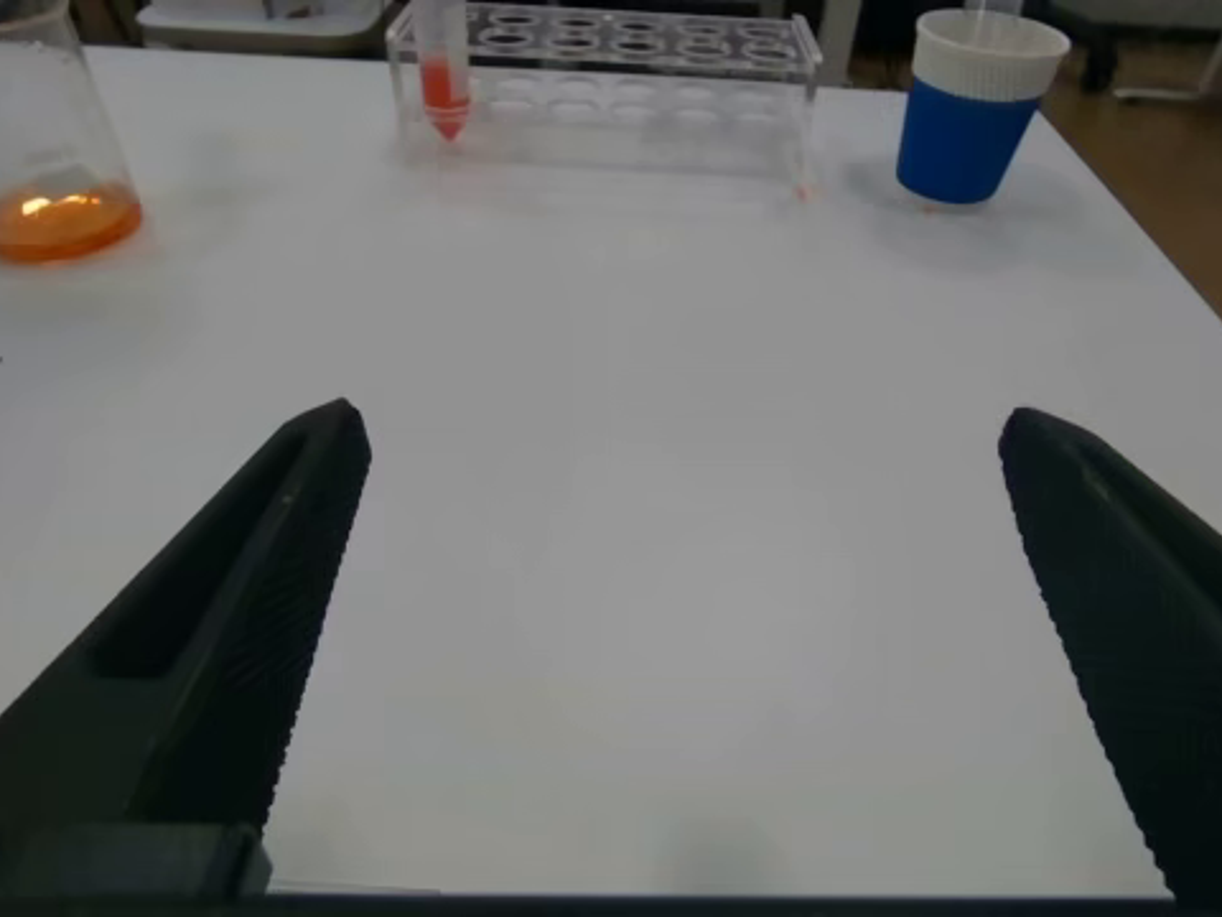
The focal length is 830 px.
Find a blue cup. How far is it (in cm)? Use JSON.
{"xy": [989, 54], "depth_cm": 41.2}
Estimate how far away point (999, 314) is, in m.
0.408
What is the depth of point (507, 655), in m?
0.259
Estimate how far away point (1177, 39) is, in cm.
318.0
